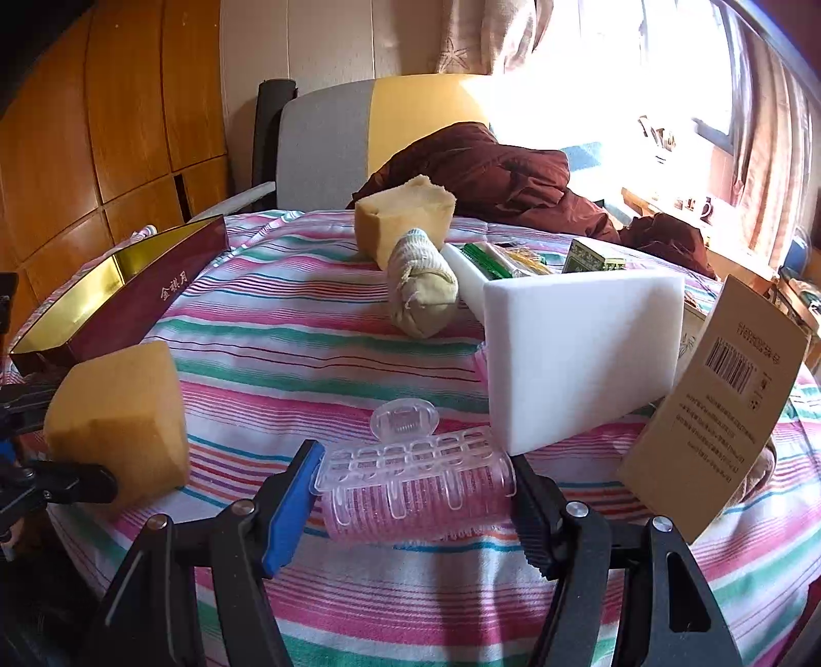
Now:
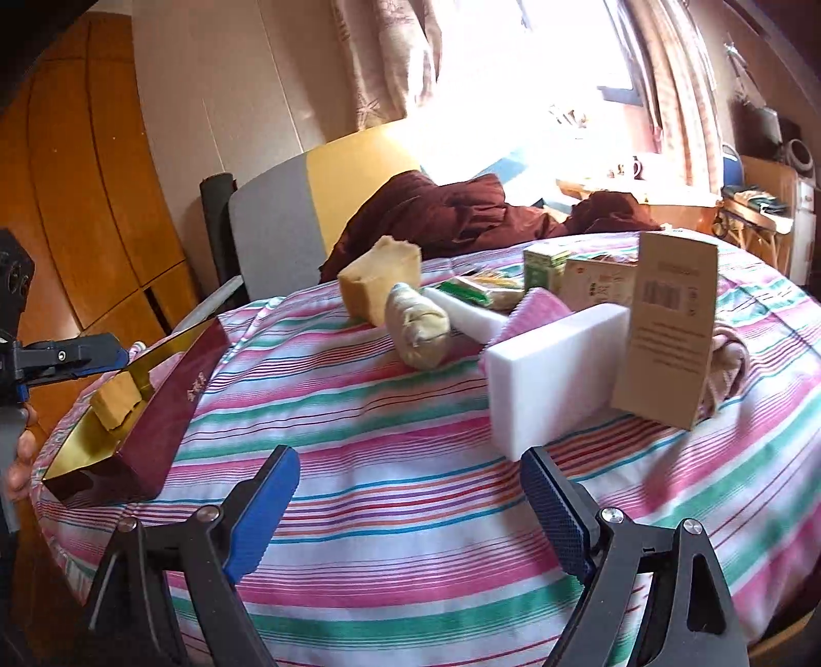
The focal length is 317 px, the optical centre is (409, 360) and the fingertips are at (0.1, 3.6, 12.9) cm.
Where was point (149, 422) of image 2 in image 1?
[114, 313]
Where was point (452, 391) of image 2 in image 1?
[434, 374]
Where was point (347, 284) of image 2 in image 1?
[362, 214]
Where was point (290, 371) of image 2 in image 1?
[272, 293]
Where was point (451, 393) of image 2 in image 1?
[432, 377]
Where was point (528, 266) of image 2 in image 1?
[572, 259]
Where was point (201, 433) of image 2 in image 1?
[159, 338]
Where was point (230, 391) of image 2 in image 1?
[204, 298]
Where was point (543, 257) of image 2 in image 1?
[594, 255]
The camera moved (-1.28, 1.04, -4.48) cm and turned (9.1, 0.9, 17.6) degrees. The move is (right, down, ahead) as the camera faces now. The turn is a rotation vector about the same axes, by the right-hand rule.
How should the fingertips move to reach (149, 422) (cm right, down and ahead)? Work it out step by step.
Same point in image 1: (114, 313)
Lens distortion: too large to triangulate
Estimated depth ≈ 19.9 cm
Right of the camera ≈ -22.2 cm
Down from the camera ≈ 5.3 cm
Offset = (right, down, depth) - fingertips = (-22.2, 5.3, 19.9) - (0.1, 3.6, 12.9) = (-22.3, 1.7, 7.0) cm
Is that point where the fingertips would close? no
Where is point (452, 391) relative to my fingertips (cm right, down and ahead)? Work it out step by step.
Same point in image 1: (434, 374)
Lens distortion: small
Corrected for the turn = (434, 374) rotated by (-9.1, -0.9, -17.6) degrees = (440, 417)
Parallax in y = 417 - 391 = 26 px
Pixels from centre = 417 - 360 = 57 px
Depth = (focal length × move down - pixels from centre × move ahead) / parallax = (317 × 1.04 - 57 × (-4.48)) / 26 = (329.68 - (-255.36)) / 26 = 585.04 / 26 = 22.5 cm
Right of the camera = (x - centre x) × depth / focal length = (452 - 409) × 22.5 / 317 = 3.1 cm
Down from the camera = (y - centre y) × depth / focal length = (391 - 360) × 22.5 / 317 = 2.2 cm
Offset = (right, down, depth) - fingertips = (3.1, 2.2, 22.5) - (0.1, 3.6, 12.9) = (3.0, -1.4, 9.6) cm
Is that point where the fingertips would close? no
